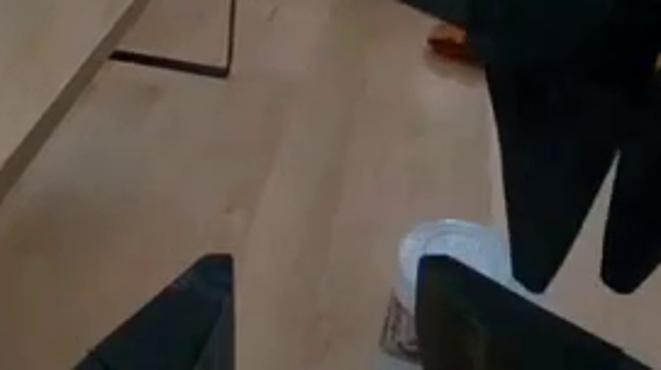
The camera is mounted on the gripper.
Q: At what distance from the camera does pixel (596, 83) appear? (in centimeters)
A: 20.3cm
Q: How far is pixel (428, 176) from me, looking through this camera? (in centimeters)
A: 49.2cm
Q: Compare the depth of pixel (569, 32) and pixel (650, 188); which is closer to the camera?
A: pixel (569, 32)
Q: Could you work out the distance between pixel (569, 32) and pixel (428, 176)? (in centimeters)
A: 31.0cm
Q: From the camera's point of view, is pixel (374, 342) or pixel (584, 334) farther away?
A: pixel (374, 342)
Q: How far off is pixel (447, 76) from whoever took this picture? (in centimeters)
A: 59.4cm
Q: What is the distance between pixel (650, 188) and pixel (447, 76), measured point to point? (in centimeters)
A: 34.2cm
